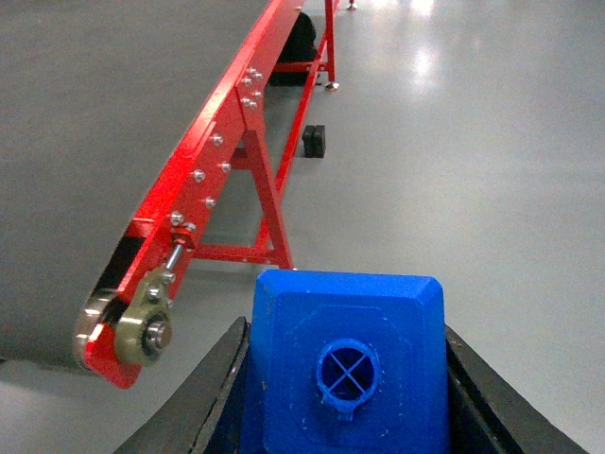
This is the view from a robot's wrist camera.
the small black block at [317, 141] camera range ... 178.9 cm
the spot at pixel [128, 255] depth value ... 45.6 cm
further back: the spot at pixel [96, 215] or the spot at pixel [266, 194] ... the spot at pixel [266, 194]
closer to camera (the spot at pixel [439, 342] vs the spot at pixel [172, 26]) ... the spot at pixel [439, 342]
the spot at pixel [467, 364] camera depth ... 7.6 cm
the spot at pixel [172, 26] distance from the small black block at [317, 141] ... 95.5 cm
viewer distance to the spot at pixel [306, 360] ... 8.1 cm
